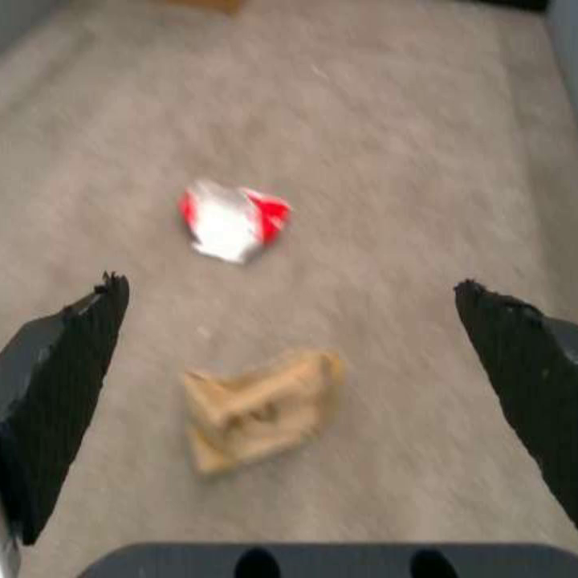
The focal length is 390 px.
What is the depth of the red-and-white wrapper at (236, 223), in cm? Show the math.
True span ≈ 15.2 cm
Edges: (178, 205), (277, 237)
Span in the image = sqrt((277 - 178)^2 + (237 - 205)^2) = 104 px
Depth = focal length * true span / span in the image = 390 * 15.2 / 104 = 57.0 cm
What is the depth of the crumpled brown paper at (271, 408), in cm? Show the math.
True span ≈ 16.5 cm
Edges: (187, 426), (336, 396)
Span in the image = sqrt((336 - 187)^2 + (426 - 396)^2) = 152 px
Depth = focal length * true span / span in the image = 390 * 16.5 / 152 = 42.3 cm
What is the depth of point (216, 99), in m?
0.814
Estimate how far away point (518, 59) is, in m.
0.970
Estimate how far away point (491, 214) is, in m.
0.646
